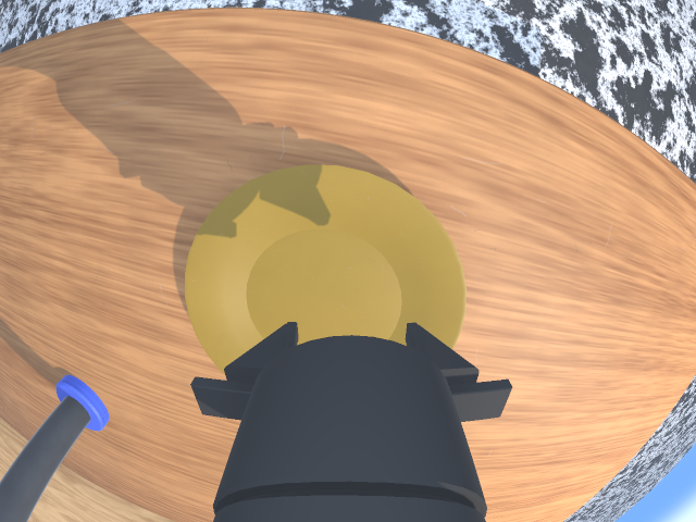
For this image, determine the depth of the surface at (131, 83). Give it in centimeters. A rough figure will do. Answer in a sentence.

The depth is 18 centimeters.

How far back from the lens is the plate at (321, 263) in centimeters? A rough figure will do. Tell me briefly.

About 22 centimeters.

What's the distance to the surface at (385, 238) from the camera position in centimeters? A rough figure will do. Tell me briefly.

Close to 21 centimeters.

